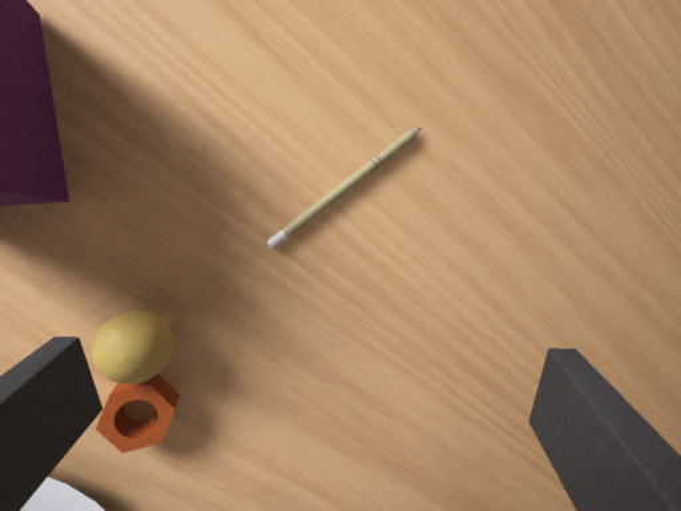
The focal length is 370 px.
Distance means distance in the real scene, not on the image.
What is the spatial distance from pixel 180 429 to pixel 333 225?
0.581 feet

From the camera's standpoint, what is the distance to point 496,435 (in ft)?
1.074

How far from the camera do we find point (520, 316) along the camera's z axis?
1.065 ft

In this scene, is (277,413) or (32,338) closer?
(32,338)

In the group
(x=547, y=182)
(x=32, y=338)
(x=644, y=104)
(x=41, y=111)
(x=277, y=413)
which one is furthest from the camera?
(x=644, y=104)

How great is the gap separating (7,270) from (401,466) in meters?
0.310

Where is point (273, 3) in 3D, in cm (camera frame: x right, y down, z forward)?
(-4.5, -17.0, 24.8)

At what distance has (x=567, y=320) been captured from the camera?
1.115 feet

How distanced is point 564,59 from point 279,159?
265 mm

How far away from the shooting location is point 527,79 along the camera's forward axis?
0.308 m

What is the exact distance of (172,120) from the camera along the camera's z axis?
0.774 feet

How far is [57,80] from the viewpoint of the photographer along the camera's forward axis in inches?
8.56

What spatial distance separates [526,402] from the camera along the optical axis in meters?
0.334

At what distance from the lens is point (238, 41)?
0.799 ft

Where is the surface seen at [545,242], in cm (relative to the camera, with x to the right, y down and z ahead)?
(18.3, -1.1, 32.6)

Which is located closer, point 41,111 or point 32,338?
point 41,111

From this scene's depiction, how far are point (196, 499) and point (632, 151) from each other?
473 mm
